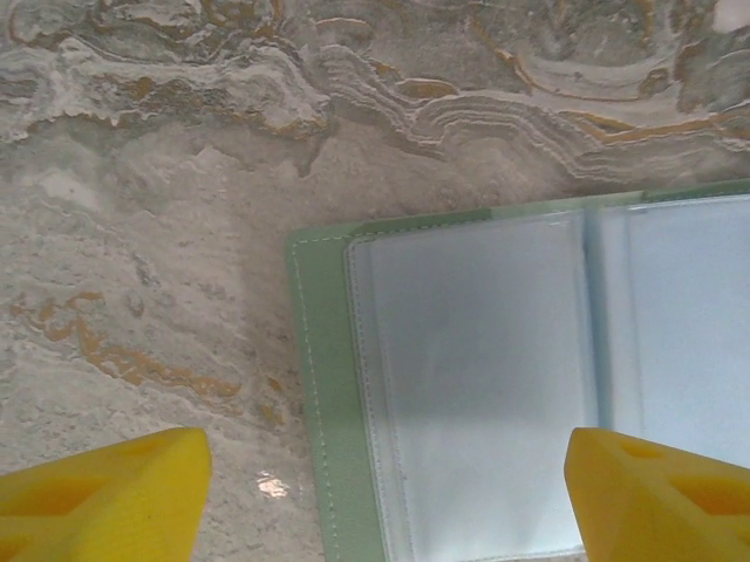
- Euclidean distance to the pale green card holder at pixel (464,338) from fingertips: 0.05 m
